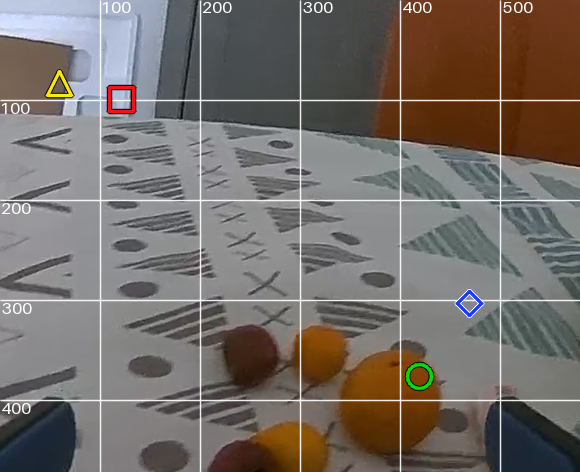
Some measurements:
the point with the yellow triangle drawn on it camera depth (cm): 155
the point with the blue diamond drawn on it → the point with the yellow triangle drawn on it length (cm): 144
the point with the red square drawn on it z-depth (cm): 164
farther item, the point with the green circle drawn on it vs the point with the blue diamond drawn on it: point with the blue diamond drawn on it
